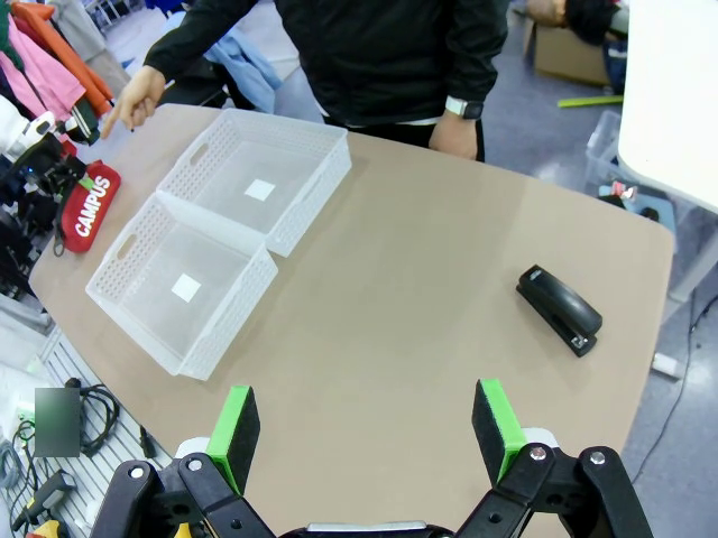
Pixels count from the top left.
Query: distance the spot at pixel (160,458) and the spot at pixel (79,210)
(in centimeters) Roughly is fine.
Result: ~55 cm
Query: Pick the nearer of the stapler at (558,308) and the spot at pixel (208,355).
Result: Going with the stapler at (558,308).
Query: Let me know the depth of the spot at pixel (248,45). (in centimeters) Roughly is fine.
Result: It's 195 cm away.
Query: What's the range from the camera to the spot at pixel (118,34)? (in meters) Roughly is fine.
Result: Estimated at 3.98 m.
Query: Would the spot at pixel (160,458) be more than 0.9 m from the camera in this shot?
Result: no
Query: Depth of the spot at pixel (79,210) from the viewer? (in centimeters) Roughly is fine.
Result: Its depth is about 74 cm.
